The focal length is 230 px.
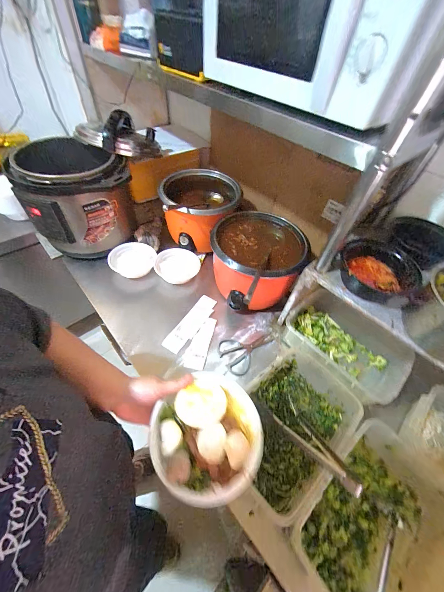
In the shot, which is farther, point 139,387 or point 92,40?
point 92,40

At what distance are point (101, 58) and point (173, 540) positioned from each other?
1.911 m

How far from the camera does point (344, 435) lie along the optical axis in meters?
0.513

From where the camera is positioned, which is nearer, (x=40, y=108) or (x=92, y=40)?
(x=92, y=40)

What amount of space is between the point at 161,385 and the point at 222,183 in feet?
2.657

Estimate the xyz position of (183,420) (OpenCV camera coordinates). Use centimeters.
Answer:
(-5.7, 18.5, 34.2)

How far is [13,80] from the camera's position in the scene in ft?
3.462

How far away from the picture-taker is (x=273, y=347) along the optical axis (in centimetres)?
72.7

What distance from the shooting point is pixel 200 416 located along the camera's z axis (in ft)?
1.127

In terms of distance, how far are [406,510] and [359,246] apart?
578 mm

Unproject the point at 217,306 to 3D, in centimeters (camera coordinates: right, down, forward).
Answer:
(-1.5, 3.7, 80.8)

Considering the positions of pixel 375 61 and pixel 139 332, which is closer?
pixel 375 61

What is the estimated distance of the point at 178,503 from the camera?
108.1cm

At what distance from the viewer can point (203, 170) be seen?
0.889 m

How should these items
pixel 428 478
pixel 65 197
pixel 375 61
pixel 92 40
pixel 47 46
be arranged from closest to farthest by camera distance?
pixel 375 61 → pixel 428 478 → pixel 65 197 → pixel 92 40 → pixel 47 46

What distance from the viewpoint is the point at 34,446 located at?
230 mm

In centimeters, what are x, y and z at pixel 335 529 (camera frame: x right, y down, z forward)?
(22.8, 46.8, 46.2)

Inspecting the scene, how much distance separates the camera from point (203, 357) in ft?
2.241

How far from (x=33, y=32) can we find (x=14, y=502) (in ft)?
5.183

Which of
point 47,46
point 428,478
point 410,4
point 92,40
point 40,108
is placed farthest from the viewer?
point 40,108

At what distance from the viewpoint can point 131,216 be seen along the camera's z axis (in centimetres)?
101.5

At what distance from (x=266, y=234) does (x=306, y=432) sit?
0.568 metres

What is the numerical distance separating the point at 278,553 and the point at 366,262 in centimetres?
63.0
